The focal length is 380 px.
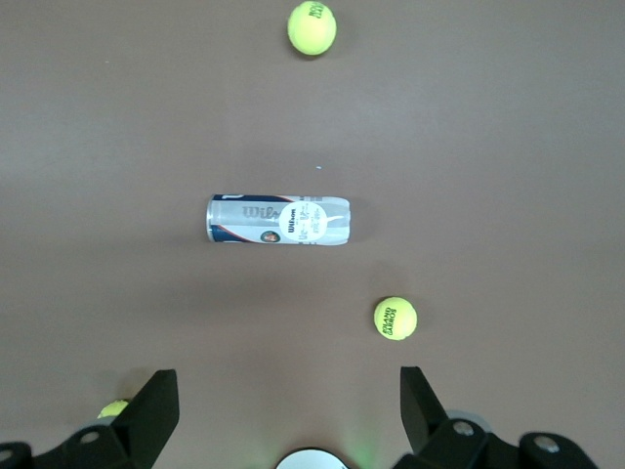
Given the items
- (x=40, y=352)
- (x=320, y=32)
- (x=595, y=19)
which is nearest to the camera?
(x=320, y=32)

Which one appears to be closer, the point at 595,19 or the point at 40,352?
the point at 595,19

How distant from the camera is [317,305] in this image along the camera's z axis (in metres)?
0.656

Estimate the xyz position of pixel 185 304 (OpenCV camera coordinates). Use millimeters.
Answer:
(-226, 119, 657)

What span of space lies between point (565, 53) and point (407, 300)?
460mm

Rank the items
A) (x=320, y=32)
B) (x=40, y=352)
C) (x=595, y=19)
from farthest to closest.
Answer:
(x=40, y=352), (x=595, y=19), (x=320, y=32)

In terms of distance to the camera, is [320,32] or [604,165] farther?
[604,165]

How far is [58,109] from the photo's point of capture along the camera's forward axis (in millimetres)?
597

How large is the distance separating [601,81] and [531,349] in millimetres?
455

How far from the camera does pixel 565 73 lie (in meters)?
0.582

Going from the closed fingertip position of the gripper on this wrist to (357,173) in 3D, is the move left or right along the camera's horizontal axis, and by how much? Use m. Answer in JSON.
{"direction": "right", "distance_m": 0.081}

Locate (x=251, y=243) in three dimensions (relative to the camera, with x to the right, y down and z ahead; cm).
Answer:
(-10.7, 1.3, 63.7)

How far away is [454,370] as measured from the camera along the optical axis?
678mm

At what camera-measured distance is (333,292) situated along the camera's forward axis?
0.651 metres

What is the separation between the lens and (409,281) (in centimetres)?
64.7

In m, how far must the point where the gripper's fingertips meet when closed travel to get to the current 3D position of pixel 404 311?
0.466

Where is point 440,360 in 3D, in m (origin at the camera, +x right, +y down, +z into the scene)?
(0.226, 0.222, 0.674)

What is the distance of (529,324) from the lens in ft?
2.165

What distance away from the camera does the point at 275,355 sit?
26.55 inches

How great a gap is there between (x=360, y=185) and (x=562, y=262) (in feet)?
1.212

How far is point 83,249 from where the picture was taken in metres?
0.640

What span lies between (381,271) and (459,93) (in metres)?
0.310

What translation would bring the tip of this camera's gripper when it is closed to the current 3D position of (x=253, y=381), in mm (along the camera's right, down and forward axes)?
(-101, 204, 521)

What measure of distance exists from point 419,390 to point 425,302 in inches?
21.75

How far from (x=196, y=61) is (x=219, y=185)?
19.4cm

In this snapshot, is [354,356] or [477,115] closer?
[477,115]

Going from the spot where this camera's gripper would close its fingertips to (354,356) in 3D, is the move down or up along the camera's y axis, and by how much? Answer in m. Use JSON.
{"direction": "down", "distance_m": 0.154}
